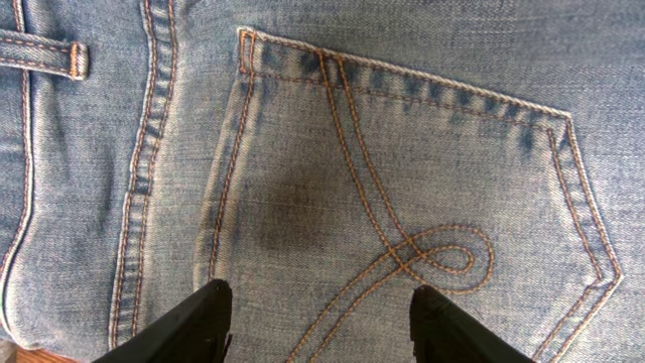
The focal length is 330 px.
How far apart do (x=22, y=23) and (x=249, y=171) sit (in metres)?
0.091

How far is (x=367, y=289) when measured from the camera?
110mm

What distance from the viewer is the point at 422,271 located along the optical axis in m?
0.109

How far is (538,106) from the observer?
10.3 centimetres

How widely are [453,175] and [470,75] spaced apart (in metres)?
0.032

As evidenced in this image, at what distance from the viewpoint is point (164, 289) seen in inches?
4.76

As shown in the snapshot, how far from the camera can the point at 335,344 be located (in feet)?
0.367

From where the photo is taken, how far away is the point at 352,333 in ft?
0.363

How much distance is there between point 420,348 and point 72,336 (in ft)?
0.417

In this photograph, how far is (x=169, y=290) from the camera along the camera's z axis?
0.121 metres

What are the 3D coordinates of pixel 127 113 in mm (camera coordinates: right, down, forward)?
(-70, -25, 116)

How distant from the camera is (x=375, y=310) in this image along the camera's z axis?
4.33 inches

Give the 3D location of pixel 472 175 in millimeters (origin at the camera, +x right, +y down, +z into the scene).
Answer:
(49, -2, 107)

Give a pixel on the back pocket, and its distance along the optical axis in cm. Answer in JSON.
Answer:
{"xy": [404, 192], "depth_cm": 10.8}

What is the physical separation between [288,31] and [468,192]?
0.079 m
